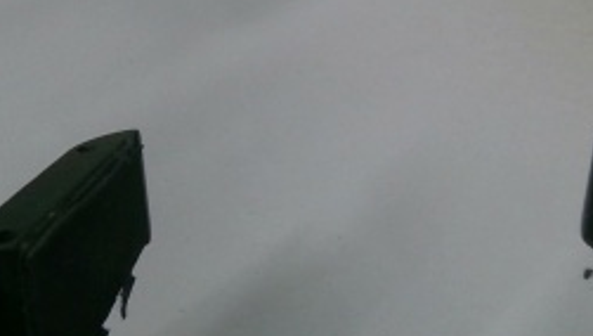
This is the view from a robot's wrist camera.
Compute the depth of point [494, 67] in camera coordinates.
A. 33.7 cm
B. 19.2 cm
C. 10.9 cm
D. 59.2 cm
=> B
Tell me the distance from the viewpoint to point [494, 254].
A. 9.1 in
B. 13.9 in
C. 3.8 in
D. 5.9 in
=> D
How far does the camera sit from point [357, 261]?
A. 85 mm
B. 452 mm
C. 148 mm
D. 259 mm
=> C
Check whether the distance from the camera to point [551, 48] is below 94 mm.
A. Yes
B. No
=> B
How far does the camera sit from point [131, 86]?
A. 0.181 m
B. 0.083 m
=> A
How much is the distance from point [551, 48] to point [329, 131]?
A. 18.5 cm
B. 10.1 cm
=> B
